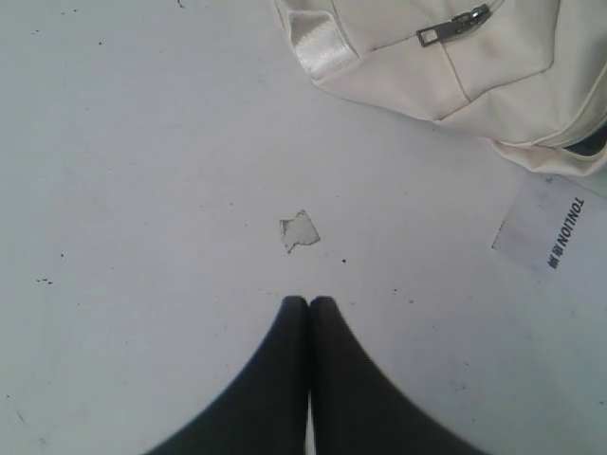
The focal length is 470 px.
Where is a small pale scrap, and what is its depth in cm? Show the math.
Location: (301, 230)
Opposite edges: (282, 239), (313, 223)
Size in pixels = √((313 - 282)² + (239 - 223)²) = 35 px
Physical size ≈ 2.1 cm
Distance = focal length · physical size / size in pixels = 470 · 2.1 / 35 = 28.2 cm
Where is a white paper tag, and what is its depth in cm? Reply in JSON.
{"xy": [550, 232], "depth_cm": 27.6}
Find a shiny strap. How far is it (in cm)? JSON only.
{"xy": [318, 43], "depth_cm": 29.6}
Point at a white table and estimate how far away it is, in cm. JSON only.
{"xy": [115, 142], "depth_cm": 30.3}
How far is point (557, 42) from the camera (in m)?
0.240
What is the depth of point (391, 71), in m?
0.282
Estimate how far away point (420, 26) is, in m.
0.285
